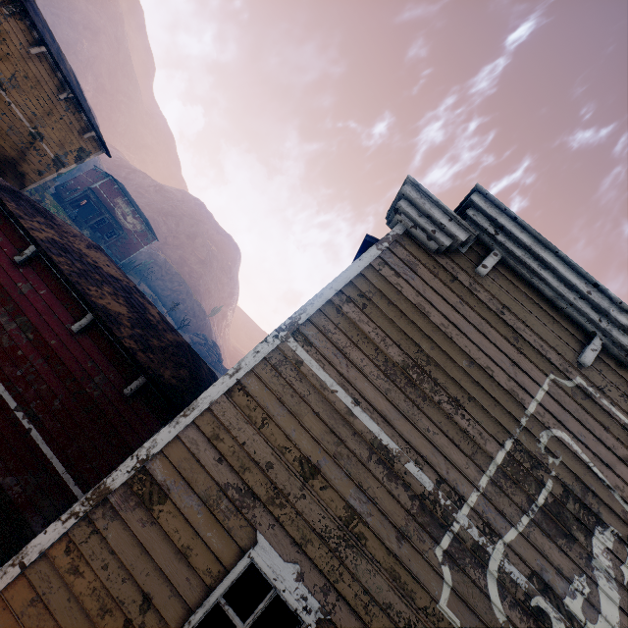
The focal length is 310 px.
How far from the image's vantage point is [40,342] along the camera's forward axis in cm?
637

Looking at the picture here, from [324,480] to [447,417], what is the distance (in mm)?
1762

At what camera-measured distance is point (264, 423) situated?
12.2 ft

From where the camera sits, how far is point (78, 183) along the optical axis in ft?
137

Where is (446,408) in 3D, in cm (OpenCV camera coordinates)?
(172, 123, 406)

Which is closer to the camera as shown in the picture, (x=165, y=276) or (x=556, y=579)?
(x=556, y=579)

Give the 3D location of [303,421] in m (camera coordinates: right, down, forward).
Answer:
(-0.12, 1.29, 3.76)

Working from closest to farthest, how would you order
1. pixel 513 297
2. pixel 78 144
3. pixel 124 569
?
pixel 124 569
pixel 513 297
pixel 78 144

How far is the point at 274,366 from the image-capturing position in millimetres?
3936

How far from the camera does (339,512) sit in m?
3.50

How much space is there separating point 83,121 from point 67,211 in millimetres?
29150

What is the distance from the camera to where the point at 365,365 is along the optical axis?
4117mm

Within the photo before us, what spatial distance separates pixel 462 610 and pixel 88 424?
653 centimetres

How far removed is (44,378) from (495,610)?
26.2ft

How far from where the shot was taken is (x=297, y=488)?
3508 millimetres

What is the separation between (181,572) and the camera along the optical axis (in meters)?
3.12

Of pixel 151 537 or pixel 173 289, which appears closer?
pixel 151 537

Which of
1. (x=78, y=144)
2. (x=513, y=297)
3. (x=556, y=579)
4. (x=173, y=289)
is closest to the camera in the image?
(x=556, y=579)

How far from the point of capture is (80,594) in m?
2.96

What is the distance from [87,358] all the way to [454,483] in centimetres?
691

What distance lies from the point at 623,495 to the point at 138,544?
5762mm

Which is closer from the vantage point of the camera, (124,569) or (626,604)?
(124,569)

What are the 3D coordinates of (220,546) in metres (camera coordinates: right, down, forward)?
(-0.97, 2.39, 3.24)
